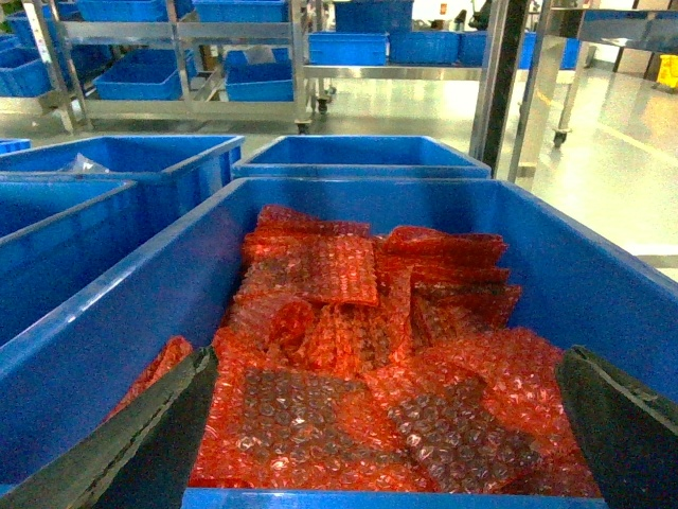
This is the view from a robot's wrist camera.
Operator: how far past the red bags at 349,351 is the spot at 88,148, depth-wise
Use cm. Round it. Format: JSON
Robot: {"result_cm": 60}
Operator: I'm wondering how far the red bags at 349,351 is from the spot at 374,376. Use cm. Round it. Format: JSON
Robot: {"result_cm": 4}
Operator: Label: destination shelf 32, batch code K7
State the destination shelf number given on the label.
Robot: The destination shelf is number 32.
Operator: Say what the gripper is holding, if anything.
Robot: Nothing visible
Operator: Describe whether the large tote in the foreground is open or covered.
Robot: Open at the top
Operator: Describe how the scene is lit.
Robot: Brightly lit, with a brighter background
